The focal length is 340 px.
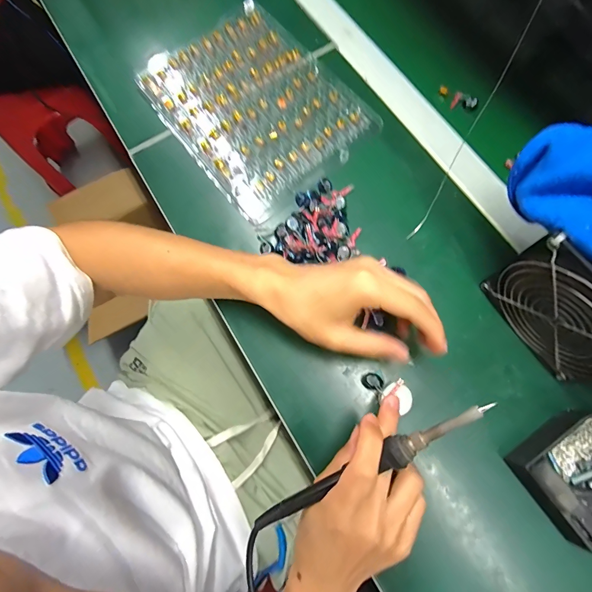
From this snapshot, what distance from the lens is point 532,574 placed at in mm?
276

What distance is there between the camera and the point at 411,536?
0.814 feet

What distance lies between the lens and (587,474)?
0.277m

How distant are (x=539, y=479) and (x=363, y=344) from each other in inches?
6.96

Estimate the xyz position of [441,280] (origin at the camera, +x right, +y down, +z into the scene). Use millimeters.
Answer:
(154, -17, 347)

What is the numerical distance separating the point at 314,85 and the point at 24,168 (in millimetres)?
1116

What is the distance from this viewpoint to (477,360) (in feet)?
1.043

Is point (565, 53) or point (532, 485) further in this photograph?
point (565, 53)

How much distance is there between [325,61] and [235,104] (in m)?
0.129

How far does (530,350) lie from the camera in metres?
0.315

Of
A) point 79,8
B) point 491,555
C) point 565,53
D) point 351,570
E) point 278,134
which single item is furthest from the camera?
point 79,8

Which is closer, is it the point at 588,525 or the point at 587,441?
the point at 588,525

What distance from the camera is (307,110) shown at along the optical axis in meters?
0.403

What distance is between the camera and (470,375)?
1.032ft

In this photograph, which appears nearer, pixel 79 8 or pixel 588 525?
pixel 588 525

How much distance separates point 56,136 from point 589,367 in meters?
1.640

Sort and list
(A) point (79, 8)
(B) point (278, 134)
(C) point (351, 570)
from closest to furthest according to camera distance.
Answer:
1. (C) point (351, 570)
2. (B) point (278, 134)
3. (A) point (79, 8)

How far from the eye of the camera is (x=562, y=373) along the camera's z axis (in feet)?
0.973

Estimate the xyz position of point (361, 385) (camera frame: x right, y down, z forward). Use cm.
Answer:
(6.3, 8.6, 32.1)

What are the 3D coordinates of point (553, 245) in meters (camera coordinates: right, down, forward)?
(0.180, -0.036, 0.226)

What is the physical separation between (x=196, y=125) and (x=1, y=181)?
1.099m

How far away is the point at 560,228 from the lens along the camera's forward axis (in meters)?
0.222

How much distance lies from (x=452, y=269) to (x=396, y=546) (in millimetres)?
252
